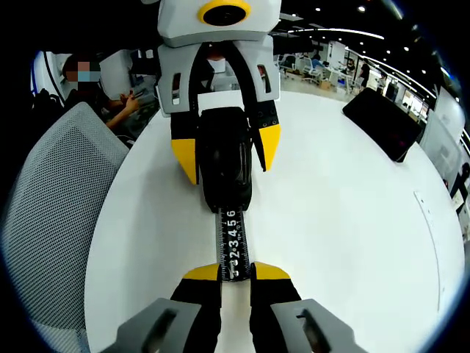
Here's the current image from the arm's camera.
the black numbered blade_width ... 23 mm.
